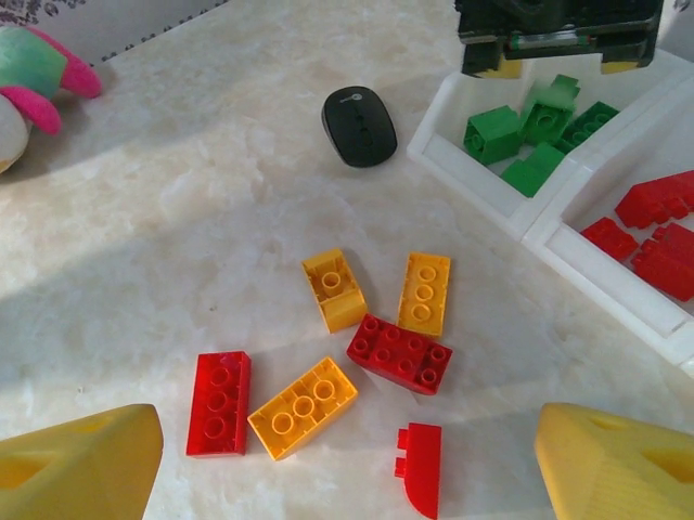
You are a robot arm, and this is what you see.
1. Side of the small green brick at (492,140) with respect to the end effector: left or right?
Right.
2. Do the fingers need to come up or go down in the wrist cam's view to aim at the small green brick at (492,140)?
Up.
3. In this picture, the red lego at (222,378) is left of the gripper or right?
Left.
4. How far to go forward till I'm level with the red lego at (222,378), in inches?
6.0 inches.
5. Along the gripper's forward direction, how far do the fingertips have left to the small green brick at (492,140), in inches?
11.5 inches.
